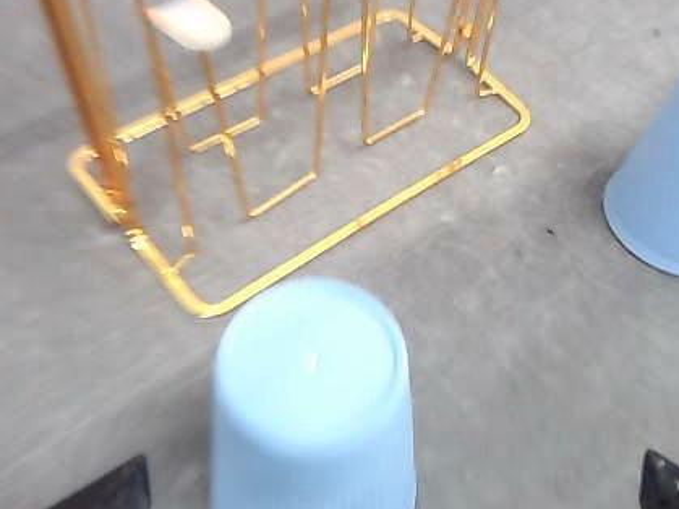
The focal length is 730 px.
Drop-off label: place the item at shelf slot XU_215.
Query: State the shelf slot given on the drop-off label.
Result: The shelf slot is XU_215.
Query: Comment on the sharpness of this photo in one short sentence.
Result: The photo is somewhat blurry, especially toward the left side.
Query: Can you tell how far the surface at 579,143 is from the camera?
Result: about 42.9 centimetres
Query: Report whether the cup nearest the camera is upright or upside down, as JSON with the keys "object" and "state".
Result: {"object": "cup", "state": "upside down"}
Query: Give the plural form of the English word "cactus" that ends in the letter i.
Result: The plural ending in i is "cacti".
Query: Camera distance of the rack @ 297,124?
Result: about 43.5 centimetres
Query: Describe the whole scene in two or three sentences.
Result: A gold-coloured wire rack stands on a grey surface, with a light blue cup turned upside down in front of it. Part of another blue cup shows at the right edge, and a pale rounded object appears near the top left. Dark gripper tips are visible in the bottom corners.
